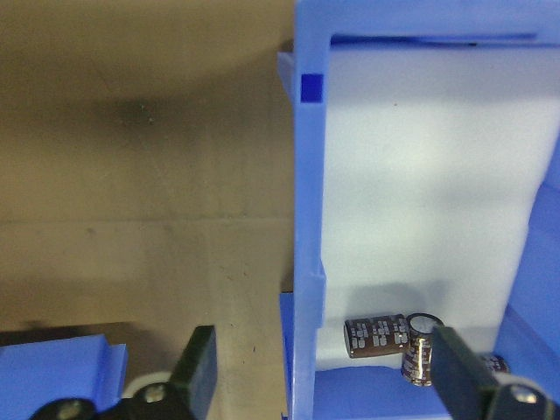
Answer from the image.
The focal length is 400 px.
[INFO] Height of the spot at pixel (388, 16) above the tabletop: 14 centimeters
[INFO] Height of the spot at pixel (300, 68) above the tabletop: 14 centimeters
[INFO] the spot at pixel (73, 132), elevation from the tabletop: 0 centimeters
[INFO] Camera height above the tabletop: 28 centimeters
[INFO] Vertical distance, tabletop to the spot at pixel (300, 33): 14 centimeters
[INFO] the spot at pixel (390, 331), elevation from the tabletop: 2 centimeters
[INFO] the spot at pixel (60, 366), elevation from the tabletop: 5 centimeters
